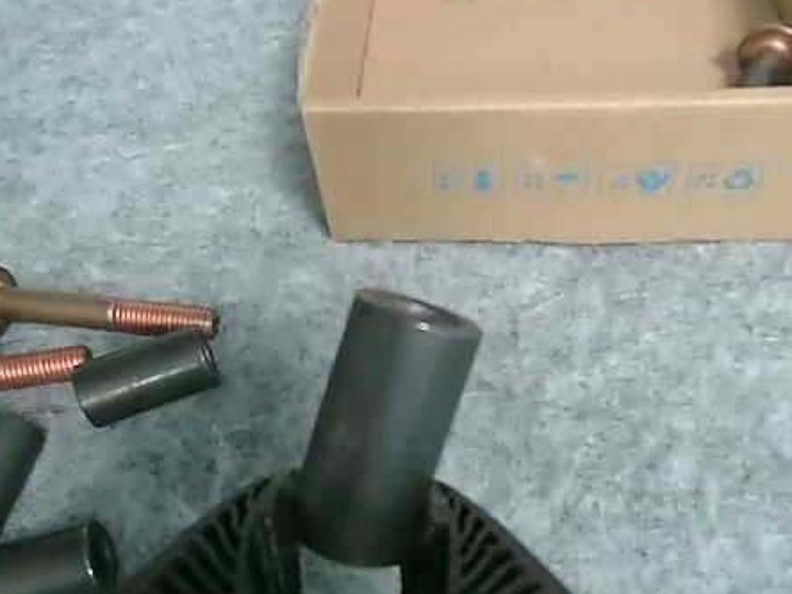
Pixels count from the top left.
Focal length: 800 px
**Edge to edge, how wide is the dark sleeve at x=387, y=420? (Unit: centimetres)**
1.9 cm

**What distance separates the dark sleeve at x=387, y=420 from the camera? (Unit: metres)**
0.111 m

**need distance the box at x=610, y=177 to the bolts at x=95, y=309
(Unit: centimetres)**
14.7 cm

